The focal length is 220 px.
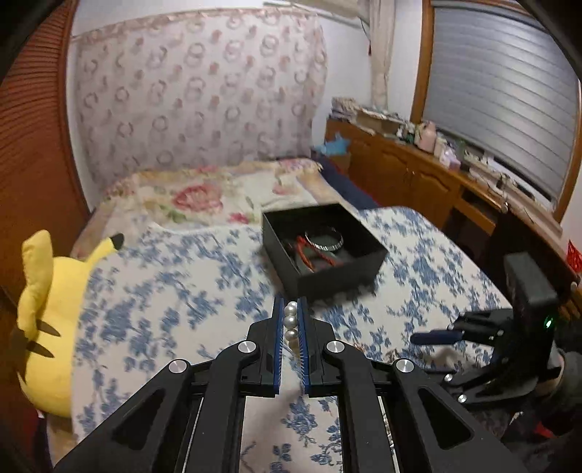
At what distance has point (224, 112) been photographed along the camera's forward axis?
1.64m

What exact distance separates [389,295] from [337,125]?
2.10 meters

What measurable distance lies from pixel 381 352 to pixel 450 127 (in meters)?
1.97

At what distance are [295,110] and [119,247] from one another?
1954 mm

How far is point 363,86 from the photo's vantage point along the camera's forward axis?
1.87 metres

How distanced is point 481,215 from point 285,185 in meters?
1.16

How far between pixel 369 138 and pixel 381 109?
14.37 inches

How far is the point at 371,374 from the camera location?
64 mm

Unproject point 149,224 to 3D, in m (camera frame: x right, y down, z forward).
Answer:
(-0.571, -0.095, 0.770)

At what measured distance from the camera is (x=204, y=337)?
218mm

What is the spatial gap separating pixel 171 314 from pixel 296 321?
19.2cm

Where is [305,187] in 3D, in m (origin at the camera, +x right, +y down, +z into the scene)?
(0.077, -0.324, 1.167)

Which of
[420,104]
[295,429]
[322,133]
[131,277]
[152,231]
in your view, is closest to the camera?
[295,429]

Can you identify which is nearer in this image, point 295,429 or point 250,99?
point 295,429

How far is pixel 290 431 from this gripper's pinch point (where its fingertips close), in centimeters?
13.2

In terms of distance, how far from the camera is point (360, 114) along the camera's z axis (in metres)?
1.62

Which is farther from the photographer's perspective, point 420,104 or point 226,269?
point 420,104

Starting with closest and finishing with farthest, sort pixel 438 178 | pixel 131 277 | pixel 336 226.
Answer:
pixel 131 277 → pixel 336 226 → pixel 438 178

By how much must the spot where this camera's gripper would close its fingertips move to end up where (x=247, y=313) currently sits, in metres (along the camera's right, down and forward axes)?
(-0.050, 0.041, 0.119)

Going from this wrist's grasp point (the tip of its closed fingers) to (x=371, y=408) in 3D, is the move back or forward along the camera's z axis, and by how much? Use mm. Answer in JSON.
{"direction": "back", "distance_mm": 81}

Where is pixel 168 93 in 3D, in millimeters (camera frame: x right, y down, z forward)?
(-1010, -1271, 1308)

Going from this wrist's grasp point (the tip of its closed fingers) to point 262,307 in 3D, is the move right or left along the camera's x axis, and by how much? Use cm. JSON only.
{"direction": "left", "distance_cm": 3.3}

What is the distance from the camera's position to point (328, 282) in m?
0.25

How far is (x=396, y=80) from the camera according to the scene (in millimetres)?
1514

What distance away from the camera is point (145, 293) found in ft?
0.81

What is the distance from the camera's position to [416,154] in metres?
1.28
